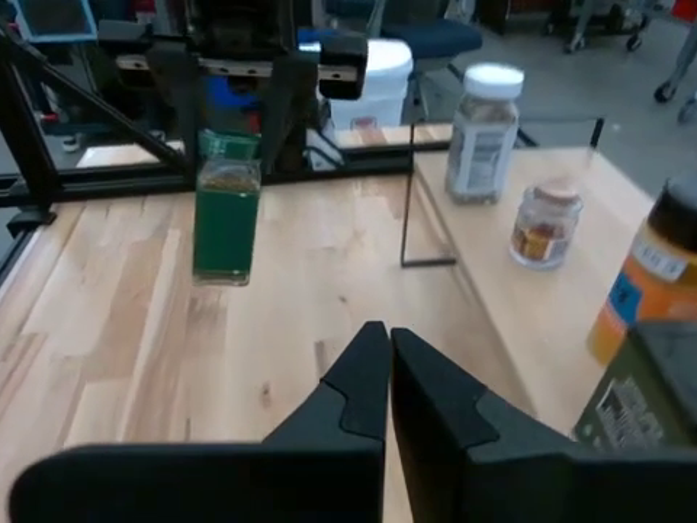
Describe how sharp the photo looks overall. Somewhat soft and blurry.
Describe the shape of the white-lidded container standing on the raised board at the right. Roughly cylindrical.
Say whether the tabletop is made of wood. Yes, it looks wooden.
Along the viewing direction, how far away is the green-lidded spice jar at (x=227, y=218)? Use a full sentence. In camera coordinates, the green-lidded spice jar at (x=227, y=218) has a depth of 32.3 centimeters.
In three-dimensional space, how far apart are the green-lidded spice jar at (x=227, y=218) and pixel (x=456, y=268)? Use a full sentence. The estimated distance from pixel (x=456, y=268) to the green-lidded spice jar at (x=227, y=218) is 34.1 centimeters.
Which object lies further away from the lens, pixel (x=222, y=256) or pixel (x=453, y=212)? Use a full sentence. Comparing pixel (x=453, y=212) and pixel (x=222, y=256), the more distant object is pixel (x=453, y=212).
